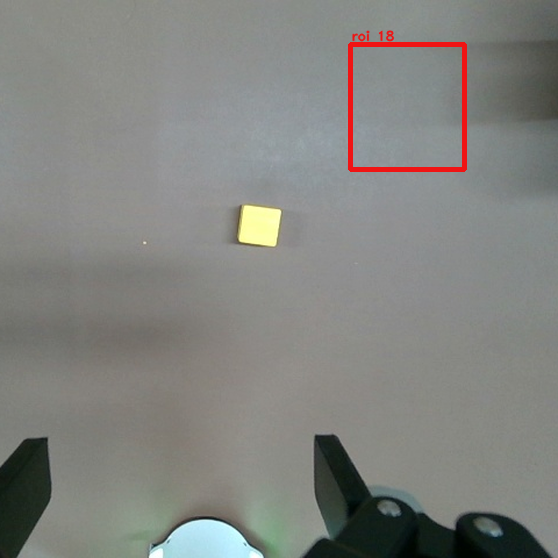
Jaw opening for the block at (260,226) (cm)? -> about 5.6 cm
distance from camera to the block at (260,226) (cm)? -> about 58.9 cm
